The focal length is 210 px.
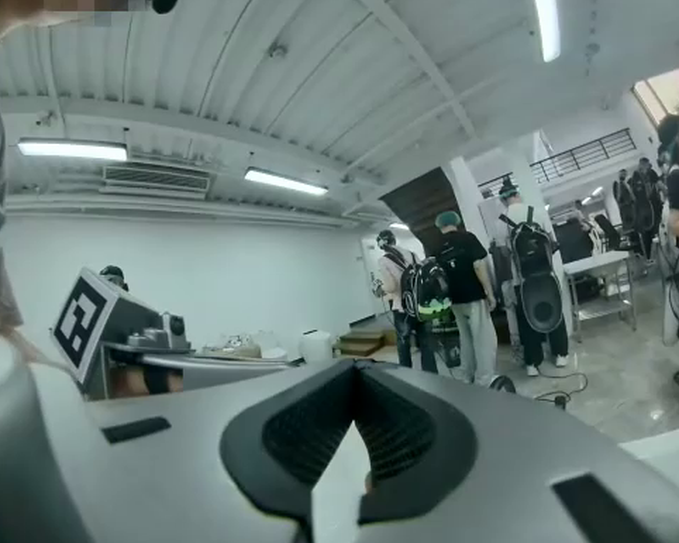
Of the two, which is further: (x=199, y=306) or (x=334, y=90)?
(x=199, y=306)

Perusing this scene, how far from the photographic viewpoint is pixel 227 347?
260.4cm

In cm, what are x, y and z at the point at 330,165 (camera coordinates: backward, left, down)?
(-258.0, 13.2, -137.9)

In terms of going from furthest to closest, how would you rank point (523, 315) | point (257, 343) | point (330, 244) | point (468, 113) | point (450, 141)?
point (330, 244) > point (257, 343) > point (450, 141) > point (468, 113) > point (523, 315)

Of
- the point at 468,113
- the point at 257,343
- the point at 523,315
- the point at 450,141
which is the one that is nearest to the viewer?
the point at 523,315

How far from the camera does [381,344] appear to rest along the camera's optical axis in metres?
3.49

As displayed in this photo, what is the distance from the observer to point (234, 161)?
2303mm

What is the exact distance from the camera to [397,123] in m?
2.10

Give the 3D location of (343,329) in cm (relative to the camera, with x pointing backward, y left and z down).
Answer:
(-433.5, -6.7, 119.3)

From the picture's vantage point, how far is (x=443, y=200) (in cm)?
353.4

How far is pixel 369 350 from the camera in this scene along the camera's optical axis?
130.94 inches

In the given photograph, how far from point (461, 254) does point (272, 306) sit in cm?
294.2

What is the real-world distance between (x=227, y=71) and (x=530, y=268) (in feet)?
9.35

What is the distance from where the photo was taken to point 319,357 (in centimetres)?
330.6

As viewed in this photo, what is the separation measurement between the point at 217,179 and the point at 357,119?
202.2 cm

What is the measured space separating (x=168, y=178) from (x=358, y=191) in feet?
9.74

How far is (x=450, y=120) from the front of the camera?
6.778 ft

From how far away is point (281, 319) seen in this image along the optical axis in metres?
3.54

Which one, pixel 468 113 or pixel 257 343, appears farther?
pixel 257 343

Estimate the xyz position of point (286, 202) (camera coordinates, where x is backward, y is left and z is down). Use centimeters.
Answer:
(-372.1, 97.9, -125.2)

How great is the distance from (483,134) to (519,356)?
268.8cm

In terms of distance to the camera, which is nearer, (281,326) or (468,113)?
(468,113)

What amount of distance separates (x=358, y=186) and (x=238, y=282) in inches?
101.48
